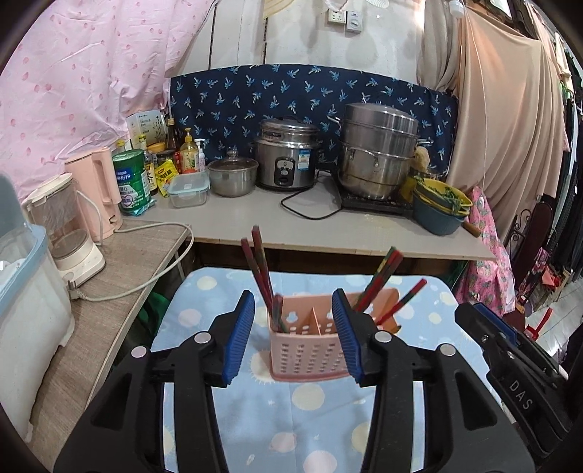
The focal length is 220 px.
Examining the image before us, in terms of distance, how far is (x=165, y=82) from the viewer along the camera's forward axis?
0.758 metres

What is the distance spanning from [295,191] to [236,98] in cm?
53.5

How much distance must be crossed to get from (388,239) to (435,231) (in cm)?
22.3

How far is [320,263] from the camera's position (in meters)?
0.655

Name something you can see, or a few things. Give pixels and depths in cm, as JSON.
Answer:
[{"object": "steel steamer pot", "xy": [379, 153], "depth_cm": 62.6}, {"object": "blue dotted cloth", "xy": [262, 418], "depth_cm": 24.5}, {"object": "rice cooker", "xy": [286, 160], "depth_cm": 75.0}, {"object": "pink slotted utensil holder", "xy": [310, 346], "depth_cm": 24.4}, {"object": "counter", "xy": [328, 226], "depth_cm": 65.6}]

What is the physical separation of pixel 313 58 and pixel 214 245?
97.3 centimetres

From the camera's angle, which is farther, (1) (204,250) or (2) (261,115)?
(2) (261,115)

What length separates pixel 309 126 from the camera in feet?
2.428

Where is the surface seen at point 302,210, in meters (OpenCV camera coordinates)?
(0.033, -0.084, 0.729)

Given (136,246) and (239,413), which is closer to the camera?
(239,413)

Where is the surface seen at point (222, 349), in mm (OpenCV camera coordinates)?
(-27, 43, 74)

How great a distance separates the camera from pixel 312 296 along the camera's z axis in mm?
284

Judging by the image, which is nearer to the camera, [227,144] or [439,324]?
[439,324]

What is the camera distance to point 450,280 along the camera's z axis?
80.4cm

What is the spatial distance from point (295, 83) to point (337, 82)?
0.184 m

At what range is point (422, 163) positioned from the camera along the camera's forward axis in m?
0.758

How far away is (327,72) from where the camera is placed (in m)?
0.784

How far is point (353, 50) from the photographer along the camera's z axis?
31.32 inches
